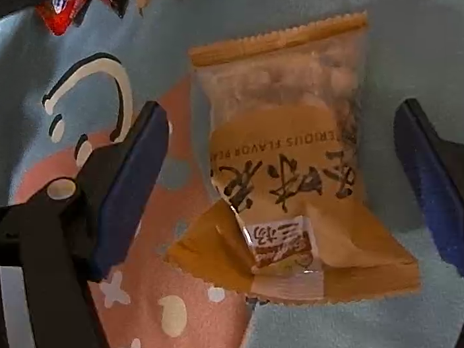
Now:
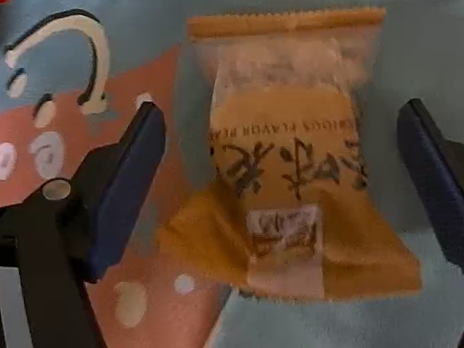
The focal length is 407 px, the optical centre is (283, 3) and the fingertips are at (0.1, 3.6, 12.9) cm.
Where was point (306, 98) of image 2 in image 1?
[292, 114]
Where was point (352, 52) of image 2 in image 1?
[338, 61]
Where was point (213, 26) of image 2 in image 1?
[212, 54]
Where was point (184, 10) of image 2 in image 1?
[188, 41]
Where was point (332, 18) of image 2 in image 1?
[317, 30]
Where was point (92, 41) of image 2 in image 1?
[116, 80]
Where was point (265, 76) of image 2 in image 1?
[255, 96]
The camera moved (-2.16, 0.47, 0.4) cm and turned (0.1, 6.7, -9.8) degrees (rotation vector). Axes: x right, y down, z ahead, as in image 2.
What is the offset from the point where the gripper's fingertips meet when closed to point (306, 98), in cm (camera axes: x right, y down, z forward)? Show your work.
Match in image 1: (292, 114)
Lens distortion: small
With the camera's turn undone = (292, 114) rotated by (-0.1, -6.7, 9.8) degrees = (225, 111)
Shift in x = 225 − 306 = -81 px
Pixels from centre = 225 − 283 = -58 px
Depth = (focal length × move right − pixels from centre × move ahead) / shift = (407 × (-2.16) − (-58) × 0.4) / (-81) = (-879.12 − (-23.2)) / (-81) = -855.92 / (-81) = 10.6 cm
Right of the camera = (x − centre x) × depth / focal length = (306 − 283) × 10.6 / 407 = 0.6 cm
Down from the camera = (y − centre y) × depth / focal length = (98 − 3) × 10.6 / 407 = 2.5 cm
From the fingertips = (right, down, depth) − fingertips = (0.6, 2.5, 10.6) − (0.1, 3.6, 12.9) = (0.5, -1.1, -2.3) cm
Is that point where the fingertips would close? maybe
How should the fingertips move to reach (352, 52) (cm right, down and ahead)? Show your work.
Match in image 1: (338, 61)
Lens distortion: small
With the camera's turn undone = (338, 61) rotated by (-0.1, -6.7, 9.8) degrees = (280, 66)
Shift in x = 280 − 352 = -72 px
Pixels from centre = 280 − 283 = -3 px
Depth = (focal length × move right − pixels from centre × move ahead) / shift = (407 × (-2.16) − (-3) × 0.4) / (-72) = (-879.12 − (-1.2)) / (-72) = -877.92 / (-72) = 12.2 cm
Right of the camera = (x − centre x) × depth / focal length = (352 − 283) × 12.2 / 407 = 2.1 cm
Down from the camera = (y − centre y) × depth / focal length = (52 − 3) × 12.2 / 407 = 1.5 cm
From the fingertips = (right, down, depth) − fingertips = (2.1, 1.5, 12.2) − (0.1, 3.6, 12.9) = (2.0, -2.1, -0.7) cm
Is that point where the fingertips would close? no
